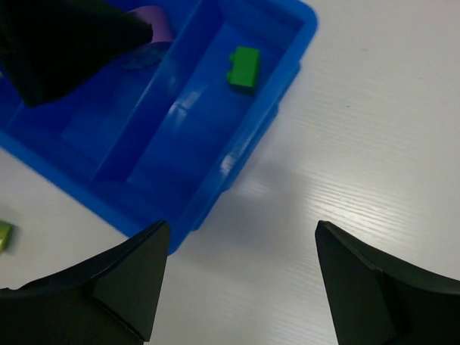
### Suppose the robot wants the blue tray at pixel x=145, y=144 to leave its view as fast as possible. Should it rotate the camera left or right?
right

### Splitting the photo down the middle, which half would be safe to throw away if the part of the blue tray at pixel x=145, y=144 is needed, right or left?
right

